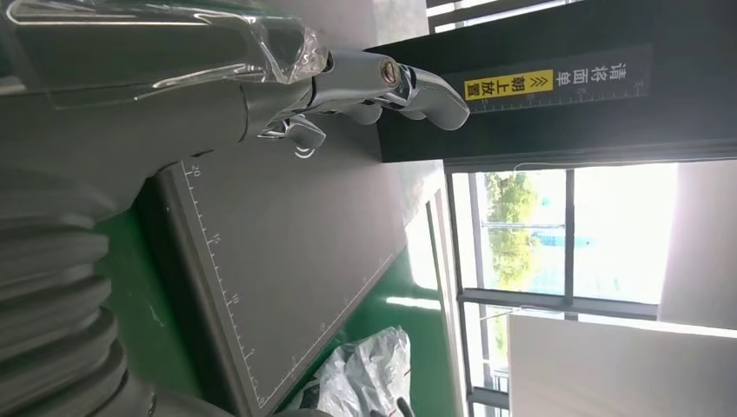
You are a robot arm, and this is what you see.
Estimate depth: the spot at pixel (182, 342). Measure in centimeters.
24.2 cm
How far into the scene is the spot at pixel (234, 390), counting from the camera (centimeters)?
24.7 cm
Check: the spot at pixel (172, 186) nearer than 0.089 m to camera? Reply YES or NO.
NO
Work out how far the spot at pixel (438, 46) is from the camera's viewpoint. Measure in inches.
16.4 in
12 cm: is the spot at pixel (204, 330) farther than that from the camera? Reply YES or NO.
YES
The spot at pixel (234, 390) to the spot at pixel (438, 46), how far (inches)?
15.1 in
